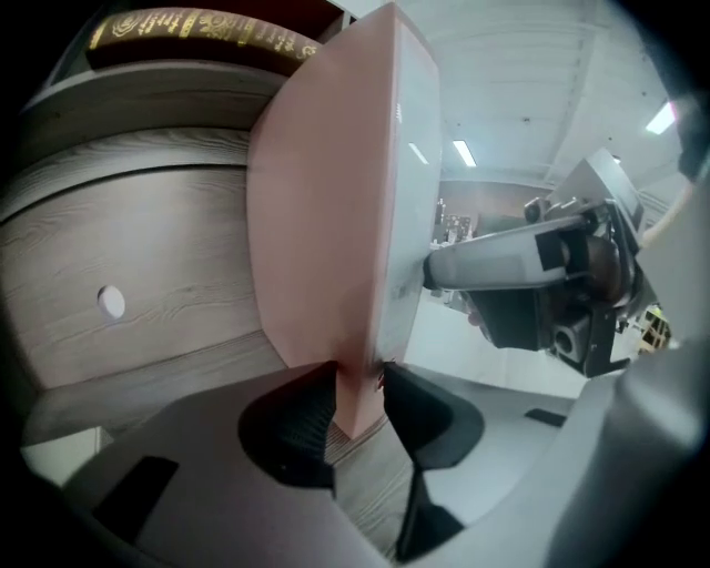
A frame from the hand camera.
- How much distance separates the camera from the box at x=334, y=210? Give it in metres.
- 0.09 metres
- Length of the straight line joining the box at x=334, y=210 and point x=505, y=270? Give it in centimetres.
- 9 centimetres
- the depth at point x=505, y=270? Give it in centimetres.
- 6 centimetres
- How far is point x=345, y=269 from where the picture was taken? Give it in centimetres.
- 9 centimetres
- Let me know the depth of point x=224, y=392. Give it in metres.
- 0.05 metres
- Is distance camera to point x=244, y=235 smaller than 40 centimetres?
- yes
